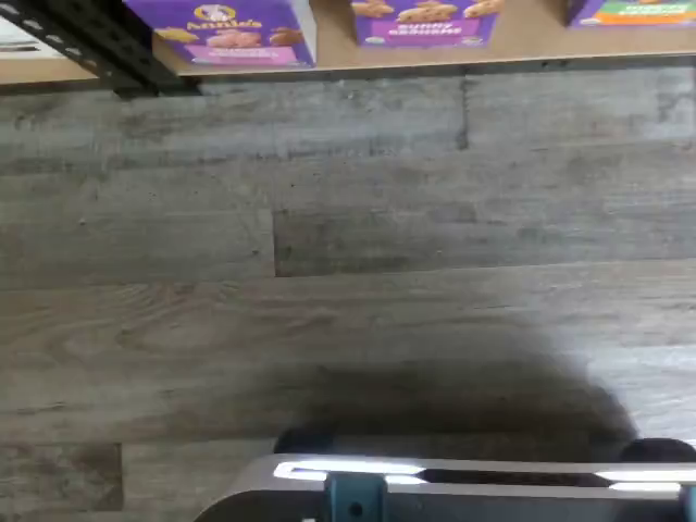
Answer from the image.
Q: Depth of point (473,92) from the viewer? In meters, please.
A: 0.789m
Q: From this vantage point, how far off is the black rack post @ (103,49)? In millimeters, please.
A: 656mm
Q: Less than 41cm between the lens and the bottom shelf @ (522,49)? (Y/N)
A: N
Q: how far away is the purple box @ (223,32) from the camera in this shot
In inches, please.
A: 23.9in
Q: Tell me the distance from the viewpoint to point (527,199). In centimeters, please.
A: 78.2cm
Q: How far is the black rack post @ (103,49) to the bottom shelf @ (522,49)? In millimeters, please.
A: 436mm
